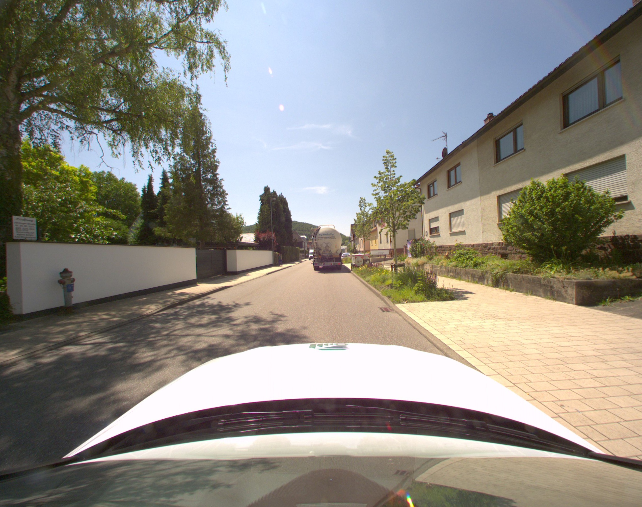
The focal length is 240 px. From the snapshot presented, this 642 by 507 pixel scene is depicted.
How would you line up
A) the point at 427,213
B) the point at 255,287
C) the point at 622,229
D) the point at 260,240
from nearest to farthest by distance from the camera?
the point at 622,229
the point at 255,287
the point at 427,213
the point at 260,240

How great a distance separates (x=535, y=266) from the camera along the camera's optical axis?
6.84 metres

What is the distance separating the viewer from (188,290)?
9956 mm

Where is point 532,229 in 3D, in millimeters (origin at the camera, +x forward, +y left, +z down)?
(7082, -6108, -655)

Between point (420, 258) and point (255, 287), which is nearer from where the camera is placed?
point (255, 287)

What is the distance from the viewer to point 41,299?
18.8 ft

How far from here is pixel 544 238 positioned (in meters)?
6.86

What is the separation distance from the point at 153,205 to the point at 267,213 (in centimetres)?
1534

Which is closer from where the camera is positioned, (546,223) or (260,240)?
(546,223)

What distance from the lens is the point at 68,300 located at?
239 inches

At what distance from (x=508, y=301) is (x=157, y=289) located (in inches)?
469

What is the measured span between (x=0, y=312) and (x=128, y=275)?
9.97ft

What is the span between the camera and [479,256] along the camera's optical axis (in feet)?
35.9

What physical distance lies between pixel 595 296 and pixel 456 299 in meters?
2.80

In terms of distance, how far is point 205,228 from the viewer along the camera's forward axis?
18215 mm

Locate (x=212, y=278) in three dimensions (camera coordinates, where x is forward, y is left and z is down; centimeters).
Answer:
(1543, 725, 171)

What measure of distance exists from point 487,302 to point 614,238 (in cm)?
469

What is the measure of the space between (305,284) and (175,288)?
230 inches

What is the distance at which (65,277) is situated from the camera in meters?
6.02

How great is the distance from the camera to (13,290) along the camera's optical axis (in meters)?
5.39

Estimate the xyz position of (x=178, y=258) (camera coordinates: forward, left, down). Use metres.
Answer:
(10.98, 6.73, 0.28)

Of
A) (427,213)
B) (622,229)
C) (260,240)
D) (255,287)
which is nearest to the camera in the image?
(622,229)

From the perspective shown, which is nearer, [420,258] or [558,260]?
[558,260]
